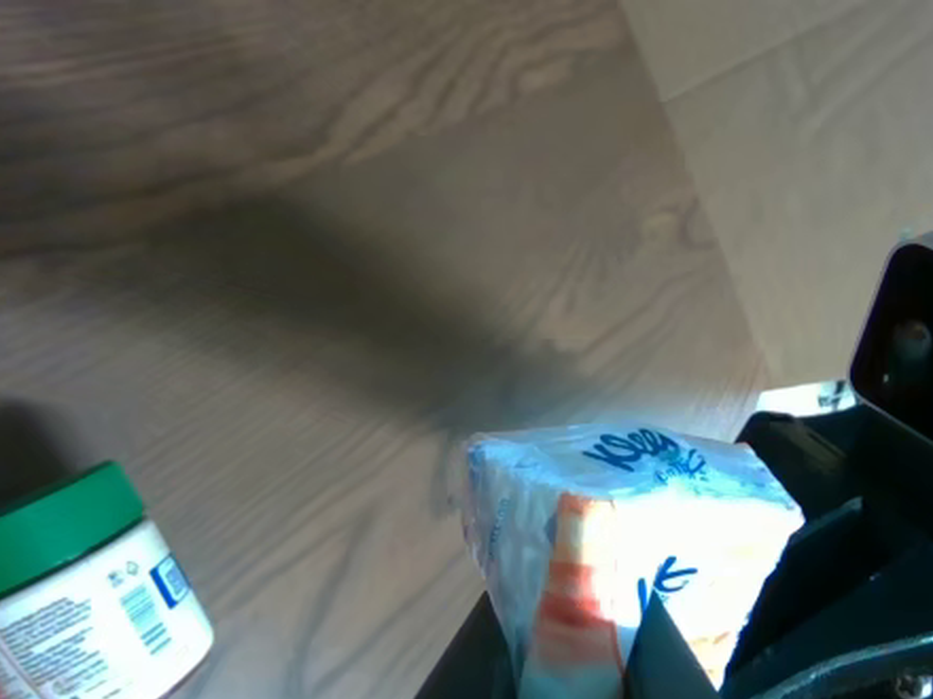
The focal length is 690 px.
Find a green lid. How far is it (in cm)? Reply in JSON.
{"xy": [43, 532], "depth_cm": 22.8}
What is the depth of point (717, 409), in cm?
78.9
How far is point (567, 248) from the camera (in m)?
0.61
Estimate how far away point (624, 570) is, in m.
0.08
